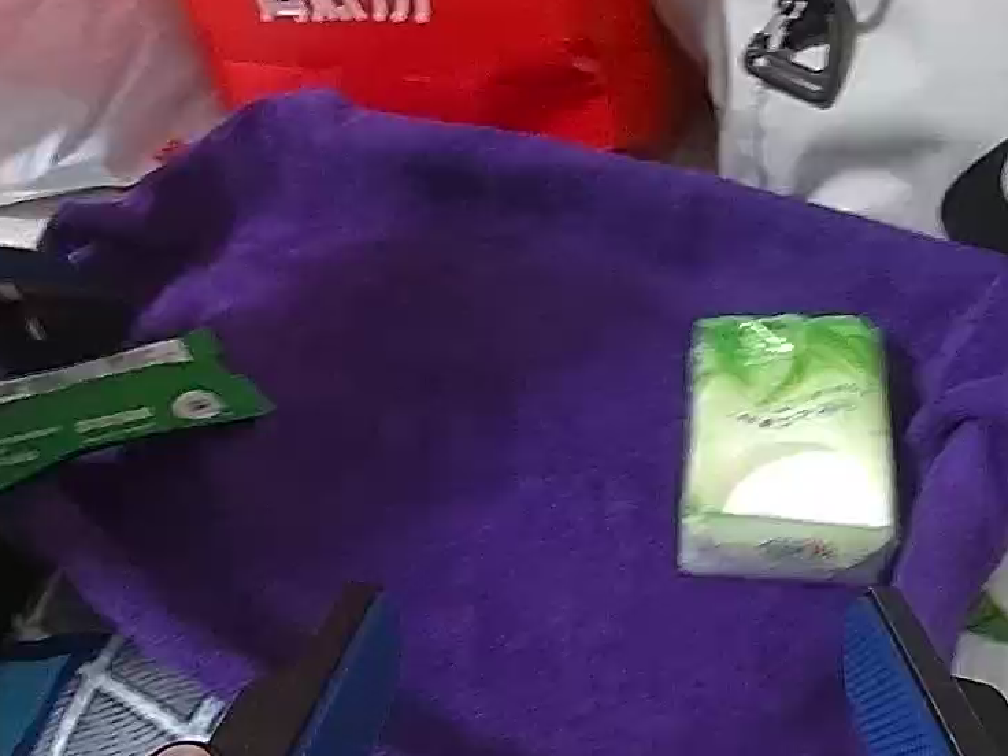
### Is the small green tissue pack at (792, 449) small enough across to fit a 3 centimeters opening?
Nope.

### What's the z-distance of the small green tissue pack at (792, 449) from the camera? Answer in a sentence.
The z-distance from the camera to the small green tissue pack at (792, 449) is 211 millimeters.

